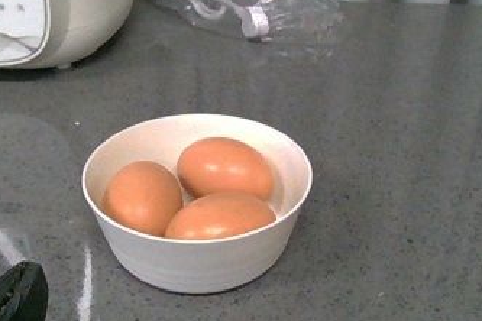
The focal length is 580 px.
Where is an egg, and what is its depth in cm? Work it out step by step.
Pixel: (219, 214)
Edges: (169, 222), (269, 208)
Size in the image = √((269 − 169)² + (222 − 208)²) = 101 px
Real size ≈ 5.0 cm
Distance from the camera = focal length × real size / size in the image = 580 × 5.0 / 101 = 28.7 cm
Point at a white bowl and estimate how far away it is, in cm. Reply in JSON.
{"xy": [226, 263], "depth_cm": 26.7}
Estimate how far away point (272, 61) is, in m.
0.55
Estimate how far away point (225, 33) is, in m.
0.61
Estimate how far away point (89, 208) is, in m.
0.35
